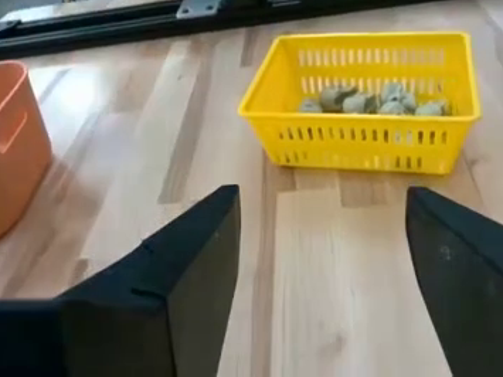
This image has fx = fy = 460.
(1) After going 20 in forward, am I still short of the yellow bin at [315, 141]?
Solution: no
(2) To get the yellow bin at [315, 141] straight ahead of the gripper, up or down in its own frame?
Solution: down
